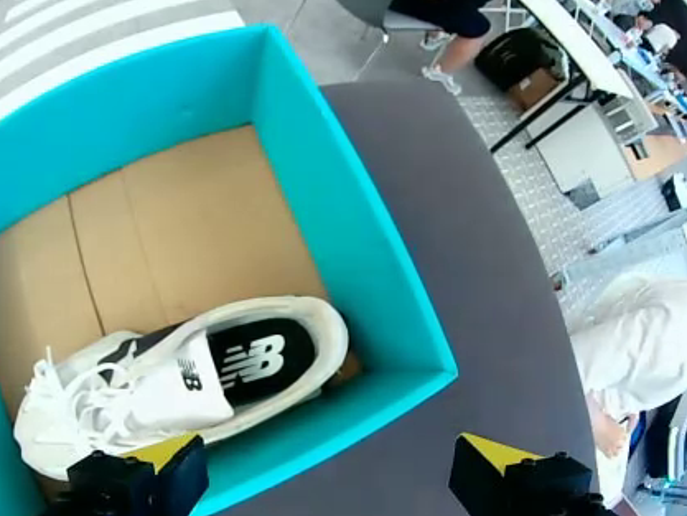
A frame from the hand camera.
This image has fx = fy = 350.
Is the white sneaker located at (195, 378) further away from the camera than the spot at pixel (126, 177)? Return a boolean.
false
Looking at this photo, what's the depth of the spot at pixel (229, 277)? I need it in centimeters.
30.1 centimeters
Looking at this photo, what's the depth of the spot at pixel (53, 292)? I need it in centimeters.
24.2 centimeters
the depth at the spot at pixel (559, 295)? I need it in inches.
57.8 inches
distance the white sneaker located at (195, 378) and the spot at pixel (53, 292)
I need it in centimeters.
20.3 centimeters
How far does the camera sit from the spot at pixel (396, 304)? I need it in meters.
0.225 meters
